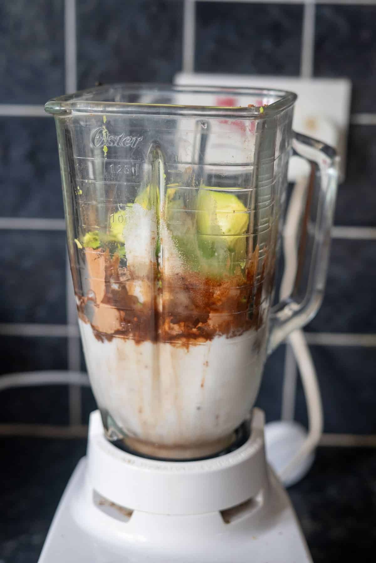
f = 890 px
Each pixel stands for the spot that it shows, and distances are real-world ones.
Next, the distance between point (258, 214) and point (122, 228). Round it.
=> 7 cm
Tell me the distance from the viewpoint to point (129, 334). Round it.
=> 46 cm
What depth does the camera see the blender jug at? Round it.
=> 44 cm
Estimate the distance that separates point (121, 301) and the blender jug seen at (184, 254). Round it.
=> 4 cm
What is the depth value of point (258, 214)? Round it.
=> 45 cm
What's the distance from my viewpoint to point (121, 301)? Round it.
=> 46 cm
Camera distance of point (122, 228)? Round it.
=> 44 cm
